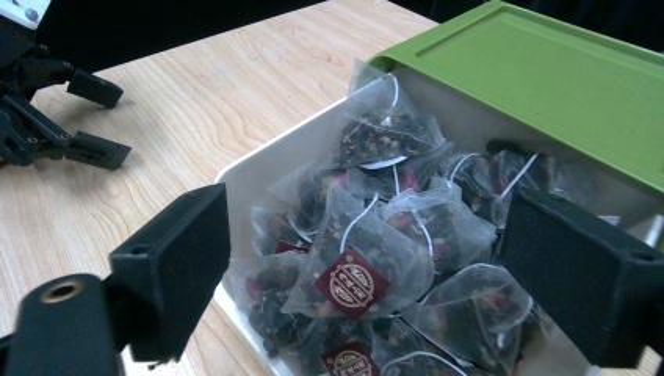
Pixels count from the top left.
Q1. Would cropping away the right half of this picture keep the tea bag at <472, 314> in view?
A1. No.

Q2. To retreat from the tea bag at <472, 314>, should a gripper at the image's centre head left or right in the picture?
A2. Left.

